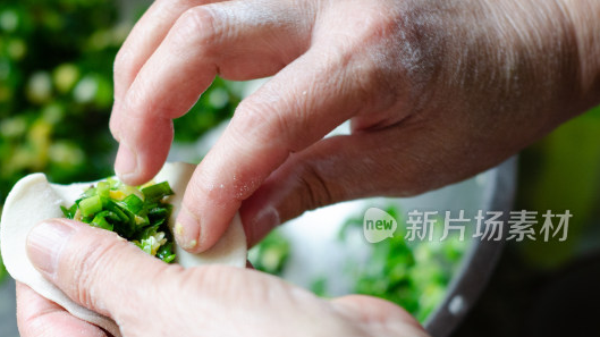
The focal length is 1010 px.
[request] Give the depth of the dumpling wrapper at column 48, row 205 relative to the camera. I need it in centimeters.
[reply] About 33.5 centimeters
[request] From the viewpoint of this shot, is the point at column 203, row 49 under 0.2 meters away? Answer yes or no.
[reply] No
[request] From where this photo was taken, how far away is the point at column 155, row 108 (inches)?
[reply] About 12.4 inches
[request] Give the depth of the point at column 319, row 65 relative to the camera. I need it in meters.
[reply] About 0.306 meters
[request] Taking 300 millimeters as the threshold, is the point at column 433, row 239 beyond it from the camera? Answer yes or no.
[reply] Yes
